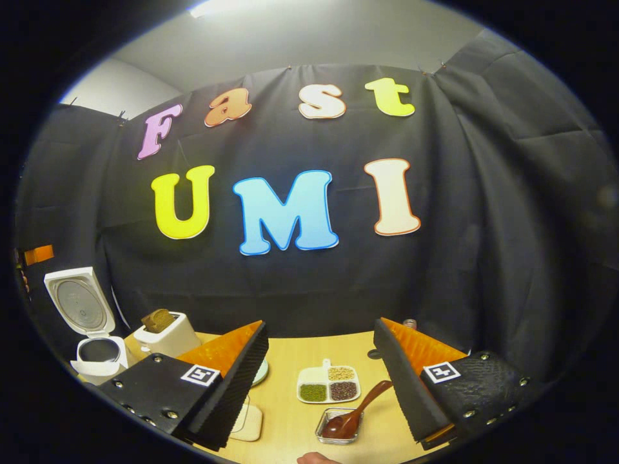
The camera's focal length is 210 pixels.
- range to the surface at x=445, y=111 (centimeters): 61.5
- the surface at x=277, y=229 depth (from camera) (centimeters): 66.6
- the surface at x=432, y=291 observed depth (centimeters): 61.9
